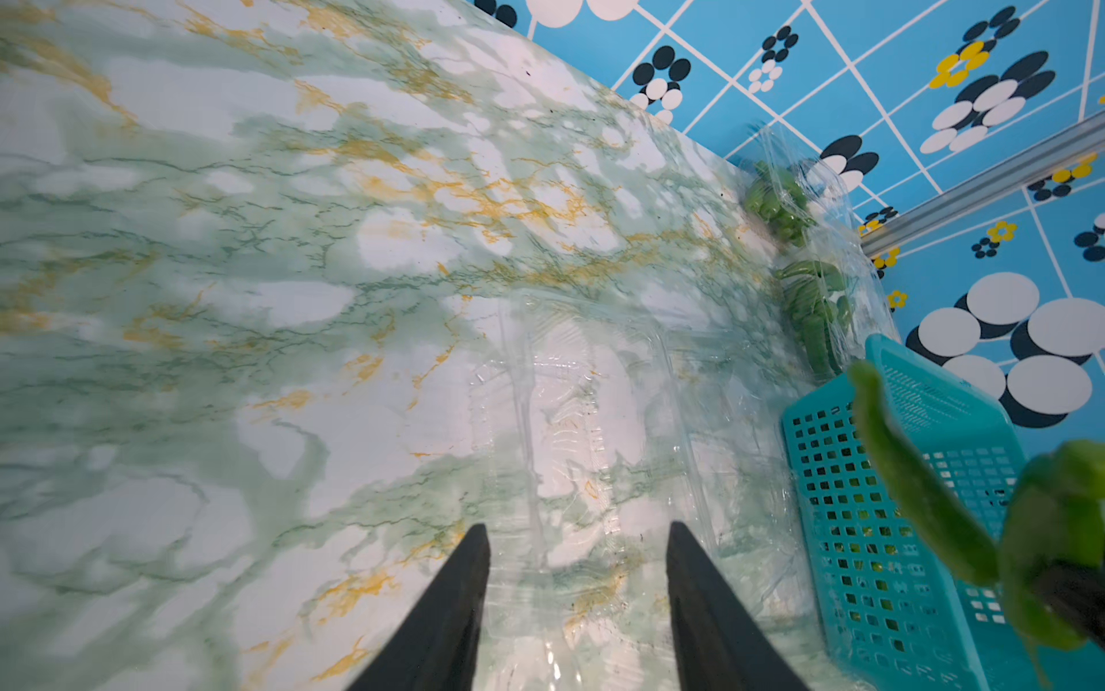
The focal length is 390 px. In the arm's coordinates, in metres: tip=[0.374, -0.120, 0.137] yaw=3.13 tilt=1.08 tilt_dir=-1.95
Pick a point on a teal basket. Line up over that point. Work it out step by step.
Teal basket: at (918, 629)
Going straight down, the gripper lands at: (427, 547)
Offset right in the image ≈ 0.309 m
Offset up in the image ≈ -0.045 m
Image right, in the arm's axes = (cos(yaw), sin(yaw)) = (cos(3.13), sin(3.13)) = (-1.000, 0.012)
Image up, in the arm's axes = (-sin(yaw), cos(yaw)) = (-0.012, -1.000)
Move = offset right · image right + offset up · image up = 0.309 · (-1.000, 0.012) + (-0.045) · (-0.012, -1.000) = (-0.308, 0.049) m
Goal = tip + move = (0.374, -0.120) + (-0.308, 0.049) = (0.066, -0.071) m
Distance to move = √((-0.308)² + 0.049²) = 0.312 m
Lined up before the move (within 0.02 m)? 0.312 ≥ 0.02, so no
